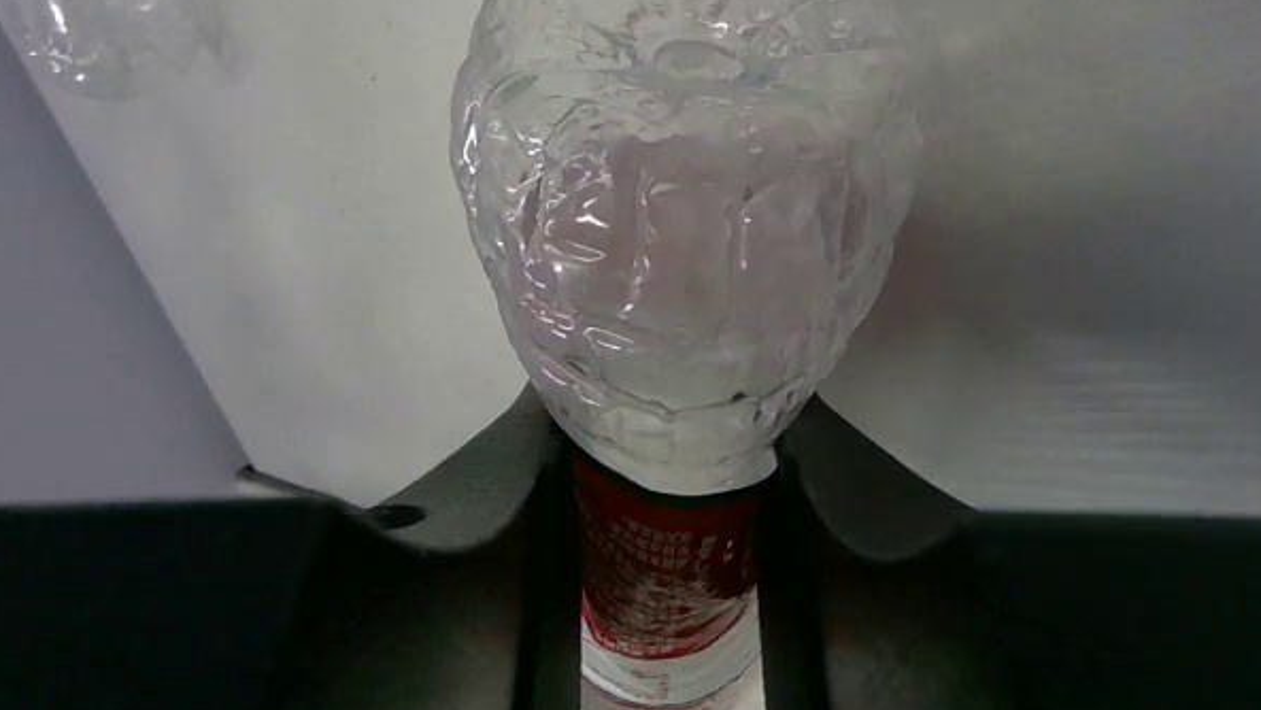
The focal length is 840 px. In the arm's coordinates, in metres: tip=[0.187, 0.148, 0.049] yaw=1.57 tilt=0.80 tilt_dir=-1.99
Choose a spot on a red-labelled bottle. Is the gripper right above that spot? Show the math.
Red-labelled bottle: pixel (679, 226)
Where the gripper would land: (802, 253)
Error right in the image ≈ 0.031 m (measured parallel to the ground, though from here the point appears left of the landing spot)
Error up in the image ≈ 0.051 m
Image right, in the arm's axes = (cos(yaw), sin(yaw)) = (cos(1.57), sin(1.57)) = (0.001, 1.000)
Image up, in the arm's axes = (-sin(yaw), cos(yaw)) = (-1.000, 0.001)
Move = error right * image right + error up * image up = 0.031 * (0.001, 1.000) + 0.051 * (-1.000, 0.001) = (-0.051, 0.031) m
Target = tip + move = (0.187, 0.148) + (-0.051, 0.031) = (0.136, 0.179) m
Length of the move = sqrt((-0.051)^2 + 0.031^2) = 0.060 m
Lined up (within 0.02 m)? 0.060 >= 0.02, so no
